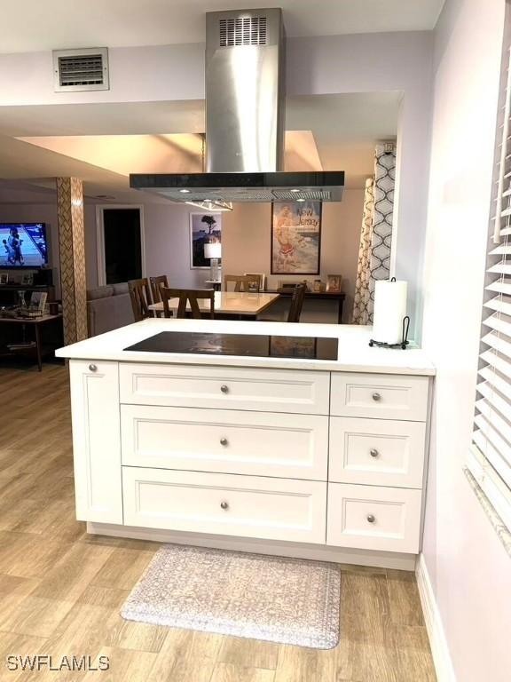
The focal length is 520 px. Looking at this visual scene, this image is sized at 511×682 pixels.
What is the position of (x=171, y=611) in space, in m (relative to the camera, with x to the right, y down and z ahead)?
(-0.30, 0.97, 1.89)

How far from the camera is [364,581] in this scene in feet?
6.86

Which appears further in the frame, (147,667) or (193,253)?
(193,253)

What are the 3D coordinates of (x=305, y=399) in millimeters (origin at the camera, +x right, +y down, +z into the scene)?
(198, 230, 2076)

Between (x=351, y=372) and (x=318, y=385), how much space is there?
141 mm

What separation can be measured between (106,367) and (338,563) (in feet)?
4.18

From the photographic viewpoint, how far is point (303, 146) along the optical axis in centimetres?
593

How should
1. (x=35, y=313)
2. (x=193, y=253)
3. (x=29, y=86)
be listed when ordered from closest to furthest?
1. (x=29, y=86)
2. (x=35, y=313)
3. (x=193, y=253)

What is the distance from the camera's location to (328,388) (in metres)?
2.05

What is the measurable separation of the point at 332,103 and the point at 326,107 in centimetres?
8

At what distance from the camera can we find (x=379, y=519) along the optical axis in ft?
6.86

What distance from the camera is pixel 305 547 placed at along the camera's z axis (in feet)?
7.25

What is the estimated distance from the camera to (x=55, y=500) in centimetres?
269

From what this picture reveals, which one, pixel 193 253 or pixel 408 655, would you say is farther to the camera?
pixel 193 253

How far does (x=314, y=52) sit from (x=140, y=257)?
778 centimetres

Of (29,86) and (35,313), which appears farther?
(35,313)

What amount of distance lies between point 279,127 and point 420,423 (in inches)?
55.3

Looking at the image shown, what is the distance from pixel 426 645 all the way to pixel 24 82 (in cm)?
309

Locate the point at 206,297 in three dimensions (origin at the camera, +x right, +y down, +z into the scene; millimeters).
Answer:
(-418, -365, 4449)

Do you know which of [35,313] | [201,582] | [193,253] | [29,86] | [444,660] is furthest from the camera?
[193,253]

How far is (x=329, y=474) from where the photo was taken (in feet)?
6.86

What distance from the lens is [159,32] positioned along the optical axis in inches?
94.3

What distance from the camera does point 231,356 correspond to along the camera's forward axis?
2.11m
